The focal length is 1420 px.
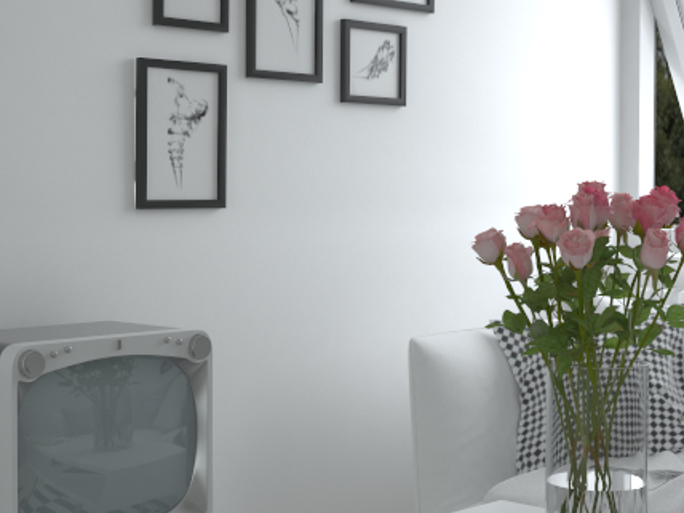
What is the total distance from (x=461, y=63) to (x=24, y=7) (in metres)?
1.31

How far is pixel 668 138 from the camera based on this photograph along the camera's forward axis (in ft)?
29.0

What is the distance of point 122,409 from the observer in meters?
2.40

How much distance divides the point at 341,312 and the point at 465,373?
333mm

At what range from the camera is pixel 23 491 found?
227 centimetres

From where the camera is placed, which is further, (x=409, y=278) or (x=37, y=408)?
(x=409, y=278)

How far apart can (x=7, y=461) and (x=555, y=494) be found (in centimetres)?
87

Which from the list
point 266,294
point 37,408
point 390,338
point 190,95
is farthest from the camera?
point 390,338

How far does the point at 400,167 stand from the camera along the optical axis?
11.4 feet

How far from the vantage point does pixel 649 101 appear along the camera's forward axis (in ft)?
13.6

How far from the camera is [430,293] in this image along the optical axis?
3.56m

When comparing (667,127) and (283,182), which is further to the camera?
(667,127)

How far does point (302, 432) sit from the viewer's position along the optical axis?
3.25 m

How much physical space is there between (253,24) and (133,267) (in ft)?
1.99

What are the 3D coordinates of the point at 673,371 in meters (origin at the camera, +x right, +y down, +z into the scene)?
(0.77, 0.27, 3.30)

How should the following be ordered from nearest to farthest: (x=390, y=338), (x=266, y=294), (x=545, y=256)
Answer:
1. (x=266, y=294)
2. (x=390, y=338)
3. (x=545, y=256)

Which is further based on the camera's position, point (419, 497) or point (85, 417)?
point (419, 497)

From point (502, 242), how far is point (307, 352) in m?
1.06

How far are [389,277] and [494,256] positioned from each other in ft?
3.89

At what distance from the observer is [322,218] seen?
3.27 metres

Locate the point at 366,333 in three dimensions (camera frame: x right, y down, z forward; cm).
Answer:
(6, 18, 339)

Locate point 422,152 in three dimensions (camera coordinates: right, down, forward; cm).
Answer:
(20, -26, 352)

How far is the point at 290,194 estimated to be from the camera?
10.5 feet
